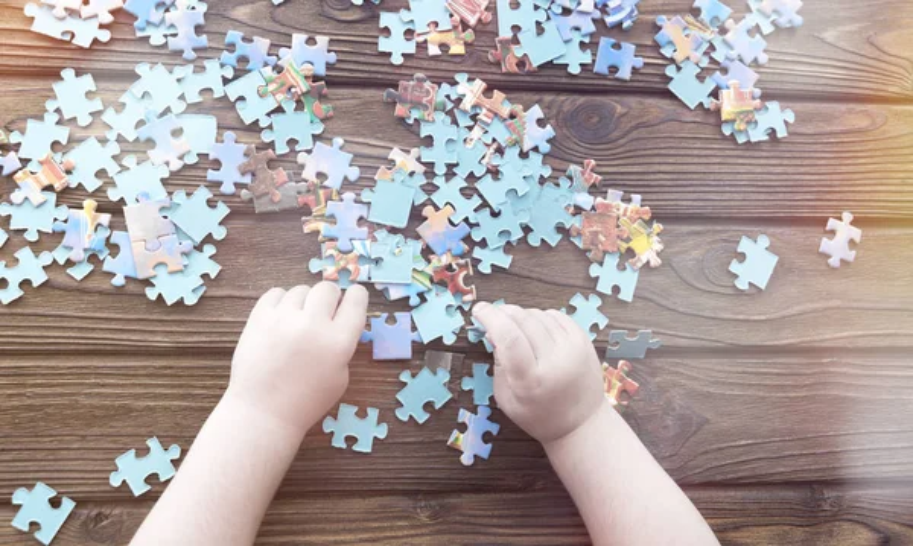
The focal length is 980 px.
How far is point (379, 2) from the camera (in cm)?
41.4
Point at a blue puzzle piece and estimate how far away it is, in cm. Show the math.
Location: (184, 279)
Edge pixels: (149, 298), (215, 253)
Span in the image = √((215 - 149)² + (298 - 253)²) = 80 px
Physical span ≈ 3.2 cm
Distance from the camera = focal length × physical span / span in the image = 980 × 3.2 / 80 = 39.2 cm
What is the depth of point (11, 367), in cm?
38.6
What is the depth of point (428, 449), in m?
0.396
